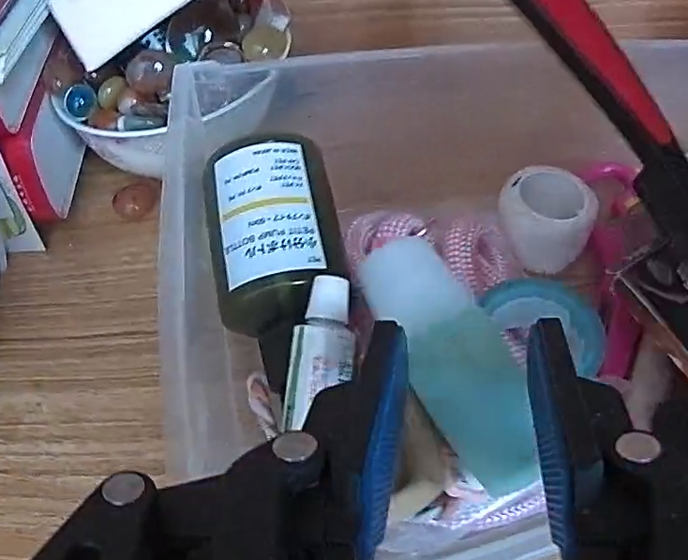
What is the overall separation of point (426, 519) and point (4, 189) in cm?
19.7

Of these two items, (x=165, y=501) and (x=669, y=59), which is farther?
(x=669, y=59)

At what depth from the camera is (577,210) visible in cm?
20.7

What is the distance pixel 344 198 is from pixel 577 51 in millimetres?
108

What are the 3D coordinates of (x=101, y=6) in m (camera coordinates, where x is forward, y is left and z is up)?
(0.185, 0.096, 0.095)

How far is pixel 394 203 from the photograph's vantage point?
0.782 ft

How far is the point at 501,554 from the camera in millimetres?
91

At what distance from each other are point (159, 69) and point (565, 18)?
15.2 cm

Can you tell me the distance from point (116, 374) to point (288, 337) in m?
0.086

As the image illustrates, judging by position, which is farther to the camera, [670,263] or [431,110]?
[431,110]

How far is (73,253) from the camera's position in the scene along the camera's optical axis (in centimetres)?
23.3

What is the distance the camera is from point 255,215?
16.0 centimetres

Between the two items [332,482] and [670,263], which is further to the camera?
[670,263]

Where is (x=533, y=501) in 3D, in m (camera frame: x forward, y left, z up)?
(0.143, -0.048, -0.062)

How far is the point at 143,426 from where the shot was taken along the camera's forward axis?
0.188 m

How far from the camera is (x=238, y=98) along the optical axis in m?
0.186

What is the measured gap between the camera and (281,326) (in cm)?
15.5

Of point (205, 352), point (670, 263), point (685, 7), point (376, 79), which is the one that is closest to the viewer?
point (205, 352)

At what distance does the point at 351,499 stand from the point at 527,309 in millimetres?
97

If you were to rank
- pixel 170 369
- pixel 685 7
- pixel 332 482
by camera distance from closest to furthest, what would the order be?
pixel 332 482 → pixel 170 369 → pixel 685 7

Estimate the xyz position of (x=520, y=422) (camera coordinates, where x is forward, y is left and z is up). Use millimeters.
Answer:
(124, -38, -33)

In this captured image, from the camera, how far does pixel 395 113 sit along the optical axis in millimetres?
203

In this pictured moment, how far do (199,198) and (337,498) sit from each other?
0.367 ft
